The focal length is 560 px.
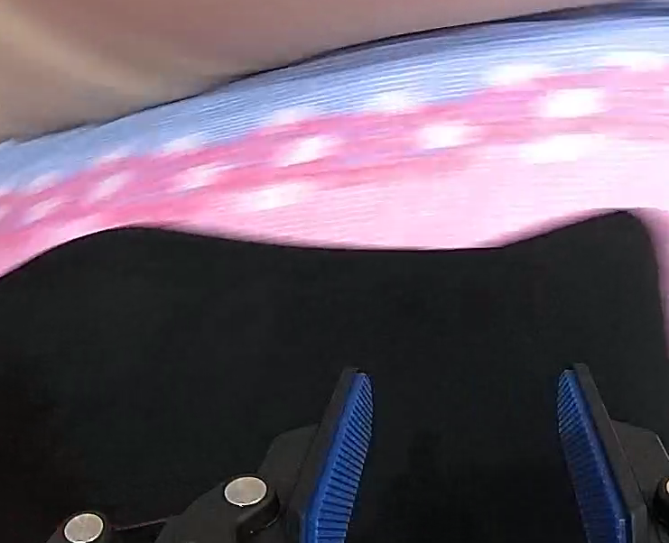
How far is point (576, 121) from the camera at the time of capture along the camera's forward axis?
30.0 cm

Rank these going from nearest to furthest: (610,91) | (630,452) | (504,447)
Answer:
1. (630,452)
2. (504,447)
3. (610,91)

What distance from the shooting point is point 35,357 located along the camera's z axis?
0.829 feet

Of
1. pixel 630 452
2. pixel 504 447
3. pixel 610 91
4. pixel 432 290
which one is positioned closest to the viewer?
pixel 630 452

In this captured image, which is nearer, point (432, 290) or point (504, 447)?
point (504, 447)

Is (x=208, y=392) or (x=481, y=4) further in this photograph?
(x=481, y=4)

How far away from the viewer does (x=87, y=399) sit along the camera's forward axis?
229 mm

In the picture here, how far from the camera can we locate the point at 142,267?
275mm

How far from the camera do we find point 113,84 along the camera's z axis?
49.8cm

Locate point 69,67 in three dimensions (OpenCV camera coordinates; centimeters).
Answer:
(-27.9, -19.7, 49.0)

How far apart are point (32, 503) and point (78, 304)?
0.106 meters

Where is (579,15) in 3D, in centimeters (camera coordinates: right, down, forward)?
(18.6, -20.6, 37.6)

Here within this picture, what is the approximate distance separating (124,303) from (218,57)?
28.5 cm

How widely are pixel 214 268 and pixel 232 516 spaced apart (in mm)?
193

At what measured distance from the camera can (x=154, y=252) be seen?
0.280 metres

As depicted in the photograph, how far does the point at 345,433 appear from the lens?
10.0 centimetres

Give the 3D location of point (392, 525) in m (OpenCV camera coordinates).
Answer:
(0.015, 0.080, 0.162)

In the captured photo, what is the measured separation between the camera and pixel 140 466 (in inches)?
7.94

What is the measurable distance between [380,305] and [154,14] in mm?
364

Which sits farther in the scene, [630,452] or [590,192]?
[590,192]

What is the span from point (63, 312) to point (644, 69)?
1.263 feet

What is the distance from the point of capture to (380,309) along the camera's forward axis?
22.1 centimetres

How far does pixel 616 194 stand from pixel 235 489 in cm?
24.3
